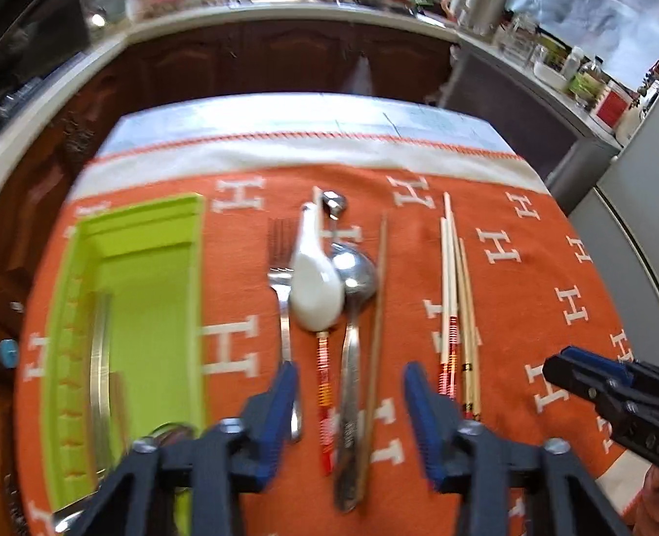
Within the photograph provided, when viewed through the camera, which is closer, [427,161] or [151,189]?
[151,189]

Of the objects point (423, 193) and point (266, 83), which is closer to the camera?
point (423, 193)

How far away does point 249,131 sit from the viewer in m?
0.345

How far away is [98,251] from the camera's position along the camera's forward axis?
207mm

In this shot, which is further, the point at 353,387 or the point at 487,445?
the point at 353,387

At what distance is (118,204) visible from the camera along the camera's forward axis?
256 millimetres

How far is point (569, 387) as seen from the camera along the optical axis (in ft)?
0.403

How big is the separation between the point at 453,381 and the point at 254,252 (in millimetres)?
184

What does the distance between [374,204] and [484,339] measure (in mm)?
161

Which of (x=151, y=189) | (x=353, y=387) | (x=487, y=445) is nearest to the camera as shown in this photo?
(x=487, y=445)

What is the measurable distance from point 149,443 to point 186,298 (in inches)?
5.95

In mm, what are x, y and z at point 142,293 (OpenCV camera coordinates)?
(-149, 17, 205)

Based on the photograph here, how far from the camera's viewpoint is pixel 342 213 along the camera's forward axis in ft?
0.904

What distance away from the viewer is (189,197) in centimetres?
20.5

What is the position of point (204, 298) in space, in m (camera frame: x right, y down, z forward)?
(-0.095, 0.022, 0.211)

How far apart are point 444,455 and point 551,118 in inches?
34.45

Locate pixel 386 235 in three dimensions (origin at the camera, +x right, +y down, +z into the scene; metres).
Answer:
(0.050, -0.029, 0.262)

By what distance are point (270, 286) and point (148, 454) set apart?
6.53 inches

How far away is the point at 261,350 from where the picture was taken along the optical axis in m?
0.196

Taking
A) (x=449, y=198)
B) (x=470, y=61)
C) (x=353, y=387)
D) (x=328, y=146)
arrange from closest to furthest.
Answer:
(x=353, y=387), (x=449, y=198), (x=328, y=146), (x=470, y=61)

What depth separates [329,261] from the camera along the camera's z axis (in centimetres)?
23.3

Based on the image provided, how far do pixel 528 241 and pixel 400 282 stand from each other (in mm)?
190

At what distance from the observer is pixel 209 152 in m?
0.310
